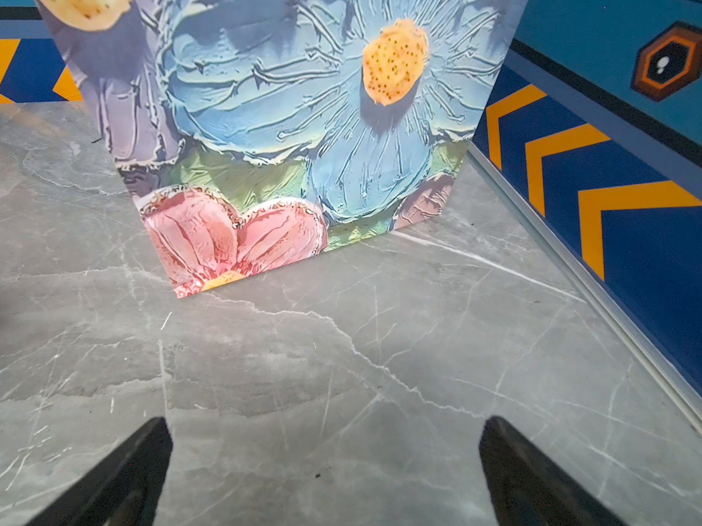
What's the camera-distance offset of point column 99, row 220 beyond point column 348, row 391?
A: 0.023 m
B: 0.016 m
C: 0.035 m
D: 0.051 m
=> D
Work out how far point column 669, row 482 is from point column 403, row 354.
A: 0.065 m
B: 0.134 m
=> B
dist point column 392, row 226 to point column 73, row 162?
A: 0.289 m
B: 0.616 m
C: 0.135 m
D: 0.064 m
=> A
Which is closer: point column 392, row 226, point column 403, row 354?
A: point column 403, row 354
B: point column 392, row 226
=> A
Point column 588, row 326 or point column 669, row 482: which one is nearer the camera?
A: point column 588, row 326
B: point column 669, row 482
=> B
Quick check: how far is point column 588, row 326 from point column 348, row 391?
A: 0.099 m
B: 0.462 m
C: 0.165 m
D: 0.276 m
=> C
